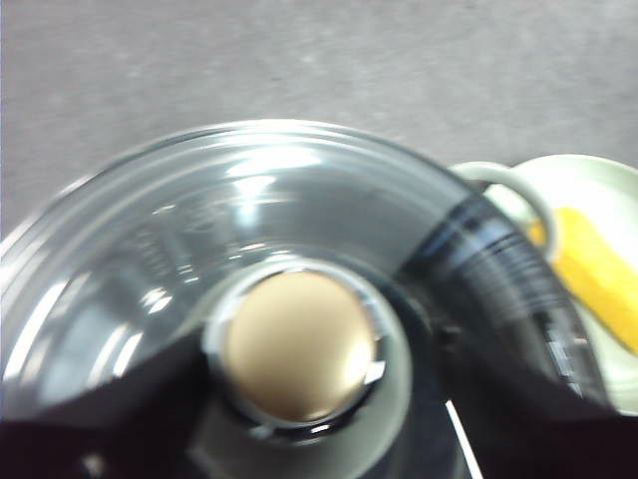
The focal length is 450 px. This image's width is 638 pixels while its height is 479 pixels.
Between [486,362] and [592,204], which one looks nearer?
[486,362]

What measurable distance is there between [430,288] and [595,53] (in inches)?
16.28

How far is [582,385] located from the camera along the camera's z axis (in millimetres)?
176

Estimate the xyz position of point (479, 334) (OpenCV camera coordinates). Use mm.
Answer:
(68, 42, 201)

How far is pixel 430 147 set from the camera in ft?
1.313

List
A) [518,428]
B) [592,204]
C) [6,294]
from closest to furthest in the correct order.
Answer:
1. [518,428]
2. [6,294]
3. [592,204]

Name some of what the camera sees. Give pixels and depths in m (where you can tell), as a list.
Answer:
- glass (229, 220)
- knob (299, 344): 0.117 m

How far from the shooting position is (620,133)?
426 millimetres

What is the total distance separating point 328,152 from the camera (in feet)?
0.718

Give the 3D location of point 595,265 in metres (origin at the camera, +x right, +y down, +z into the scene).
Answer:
(0.193, 0.019, 0.327)

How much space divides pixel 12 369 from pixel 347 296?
0.139 metres

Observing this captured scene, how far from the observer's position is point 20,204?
1.125ft

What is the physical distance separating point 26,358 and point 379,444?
140 mm

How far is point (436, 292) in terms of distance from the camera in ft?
0.684

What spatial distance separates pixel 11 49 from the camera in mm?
409

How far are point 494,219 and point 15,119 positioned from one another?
1.267 ft

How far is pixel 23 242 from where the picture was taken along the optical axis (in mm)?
181

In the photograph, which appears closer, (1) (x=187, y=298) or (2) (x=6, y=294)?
(2) (x=6, y=294)
